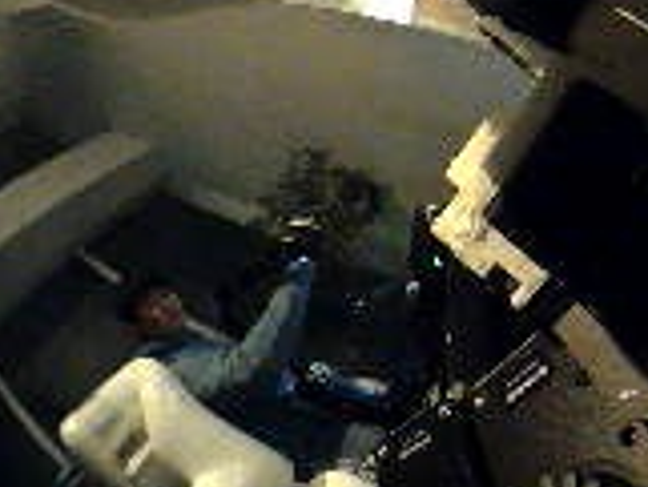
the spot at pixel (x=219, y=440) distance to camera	29 centimetres
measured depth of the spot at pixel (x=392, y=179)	207 centimetres
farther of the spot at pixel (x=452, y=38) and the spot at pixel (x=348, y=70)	the spot at pixel (x=348, y=70)
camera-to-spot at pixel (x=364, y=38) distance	149 centimetres
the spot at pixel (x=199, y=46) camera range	193 centimetres
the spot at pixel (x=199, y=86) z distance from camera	219 centimetres
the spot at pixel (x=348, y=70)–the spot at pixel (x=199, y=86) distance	130 centimetres
